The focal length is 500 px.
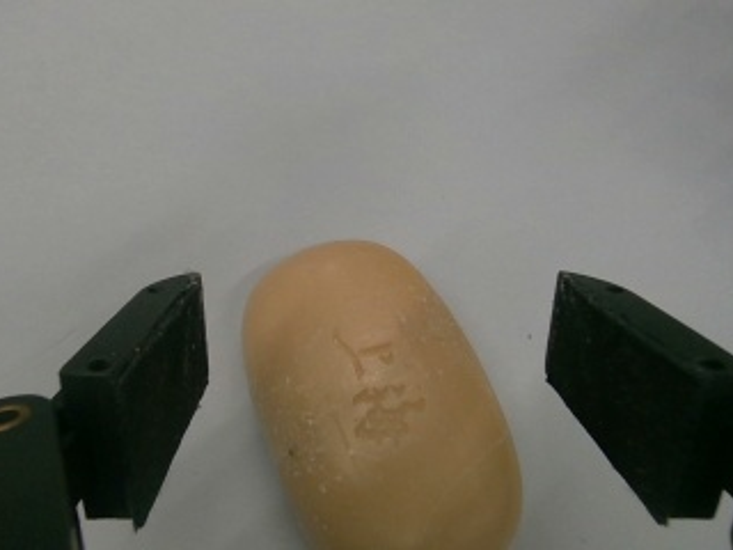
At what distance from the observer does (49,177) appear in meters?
0.17

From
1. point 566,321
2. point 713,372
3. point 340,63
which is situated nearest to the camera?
point 713,372

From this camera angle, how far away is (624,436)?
8.2 cm

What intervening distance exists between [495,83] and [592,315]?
14.6cm

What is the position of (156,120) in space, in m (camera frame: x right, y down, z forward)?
(-0.082, -0.060, 0.188)

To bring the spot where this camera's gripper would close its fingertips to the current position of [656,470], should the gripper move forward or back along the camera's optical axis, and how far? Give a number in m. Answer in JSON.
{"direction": "back", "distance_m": 0.038}

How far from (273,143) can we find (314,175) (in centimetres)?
2.2

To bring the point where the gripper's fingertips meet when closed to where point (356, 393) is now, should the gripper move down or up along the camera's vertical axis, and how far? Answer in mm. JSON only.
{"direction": "down", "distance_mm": 20}

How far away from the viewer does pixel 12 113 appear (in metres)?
0.18

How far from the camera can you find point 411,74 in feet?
0.68

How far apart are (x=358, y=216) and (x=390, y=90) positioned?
0.207 ft

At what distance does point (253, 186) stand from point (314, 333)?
0.07m

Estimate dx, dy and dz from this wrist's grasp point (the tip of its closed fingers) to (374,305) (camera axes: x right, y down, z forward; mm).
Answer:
(2, 0, 15)

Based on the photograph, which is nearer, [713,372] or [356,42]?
[713,372]

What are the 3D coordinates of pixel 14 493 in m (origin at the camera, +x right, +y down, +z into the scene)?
(-0.037, 0.023, 0.049)

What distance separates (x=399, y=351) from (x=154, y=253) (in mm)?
91

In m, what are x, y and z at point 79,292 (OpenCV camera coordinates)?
(-0.092, 0.005, 0.152)

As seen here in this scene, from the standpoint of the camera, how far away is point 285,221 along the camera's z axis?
0.17 metres

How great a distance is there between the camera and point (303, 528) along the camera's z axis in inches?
4.44

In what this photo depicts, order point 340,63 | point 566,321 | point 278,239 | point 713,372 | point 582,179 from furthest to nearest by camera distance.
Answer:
point 340,63 → point 582,179 → point 278,239 → point 566,321 → point 713,372

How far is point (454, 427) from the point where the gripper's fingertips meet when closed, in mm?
34

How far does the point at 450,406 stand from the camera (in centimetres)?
11.8

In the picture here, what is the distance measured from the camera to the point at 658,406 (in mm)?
75

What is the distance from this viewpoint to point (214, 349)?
146 millimetres

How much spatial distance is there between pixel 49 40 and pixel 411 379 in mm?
215

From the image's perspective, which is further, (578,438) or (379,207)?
(379,207)

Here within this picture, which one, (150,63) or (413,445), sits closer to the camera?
(413,445)
